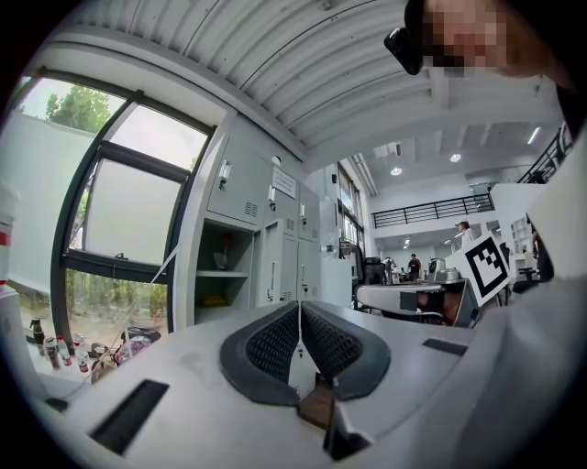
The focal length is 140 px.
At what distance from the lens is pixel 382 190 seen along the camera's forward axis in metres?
5.810

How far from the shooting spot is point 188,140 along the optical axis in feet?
3.344

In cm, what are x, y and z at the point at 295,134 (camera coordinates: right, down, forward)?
(-0.7, -138.5, 167.5)

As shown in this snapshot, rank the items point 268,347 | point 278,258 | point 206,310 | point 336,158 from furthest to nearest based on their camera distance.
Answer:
point 336,158 → point 206,310 → point 278,258 → point 268,347

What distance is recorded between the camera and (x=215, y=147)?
63.9 centimetres

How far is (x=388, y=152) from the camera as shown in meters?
4.141

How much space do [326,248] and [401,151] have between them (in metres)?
5.350

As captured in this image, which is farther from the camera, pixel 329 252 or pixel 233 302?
pixel 329 252

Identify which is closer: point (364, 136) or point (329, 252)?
point (329, 252)

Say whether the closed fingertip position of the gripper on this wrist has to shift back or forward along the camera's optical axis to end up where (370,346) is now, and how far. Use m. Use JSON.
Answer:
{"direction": "back", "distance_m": 0.062}

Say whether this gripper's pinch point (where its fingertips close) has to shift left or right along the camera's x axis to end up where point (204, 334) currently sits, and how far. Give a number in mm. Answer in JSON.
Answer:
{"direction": "left", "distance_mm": 57}

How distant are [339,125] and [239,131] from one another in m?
1.223

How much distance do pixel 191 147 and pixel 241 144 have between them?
3.018ft

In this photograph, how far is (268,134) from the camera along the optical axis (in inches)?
58.28

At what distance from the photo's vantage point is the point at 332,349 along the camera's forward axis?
6.7 cm

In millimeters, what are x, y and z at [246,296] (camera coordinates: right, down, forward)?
(-246, 307, 627)

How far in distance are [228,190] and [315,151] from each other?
173.4 centimetres

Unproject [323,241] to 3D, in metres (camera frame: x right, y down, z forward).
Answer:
(0.234, 0.063, 1.184)

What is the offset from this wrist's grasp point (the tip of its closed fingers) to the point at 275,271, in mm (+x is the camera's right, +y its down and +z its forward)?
(-76, 70, 333)

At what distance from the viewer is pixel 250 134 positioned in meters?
1.272

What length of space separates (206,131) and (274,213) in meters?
1.349

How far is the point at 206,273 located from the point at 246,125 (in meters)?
1.546

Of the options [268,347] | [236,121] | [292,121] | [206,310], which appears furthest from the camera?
[292,121]

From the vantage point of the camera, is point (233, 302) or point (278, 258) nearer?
point (278, 258)

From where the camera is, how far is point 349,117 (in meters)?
1.335

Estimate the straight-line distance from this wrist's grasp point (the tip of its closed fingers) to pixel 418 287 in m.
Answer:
0.125

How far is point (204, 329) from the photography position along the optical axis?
0.060 m
